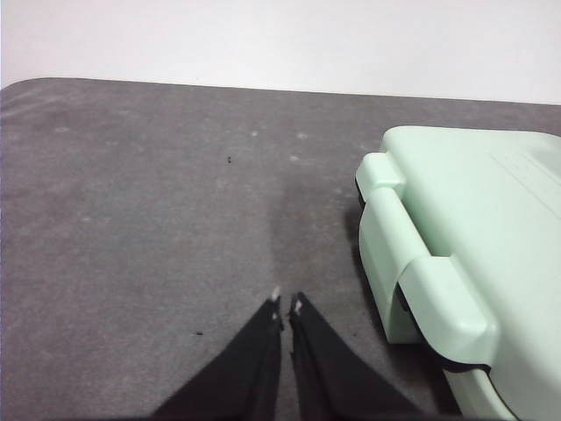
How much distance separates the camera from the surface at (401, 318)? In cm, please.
Approx. 23.5cm
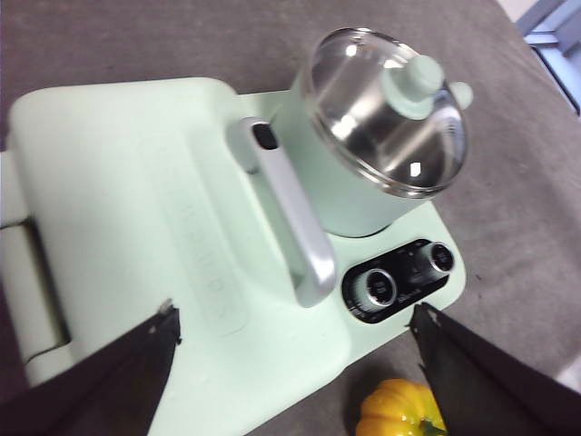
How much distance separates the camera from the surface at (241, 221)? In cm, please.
Approx. 29.5cm
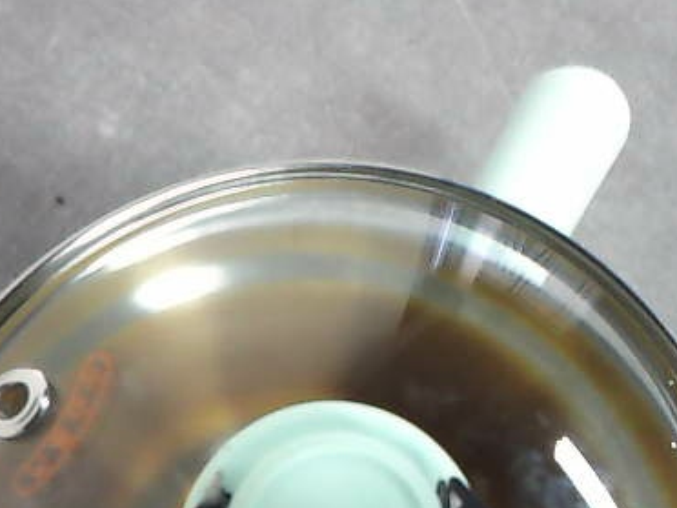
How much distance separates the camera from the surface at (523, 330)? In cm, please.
Approx. 17.1cm
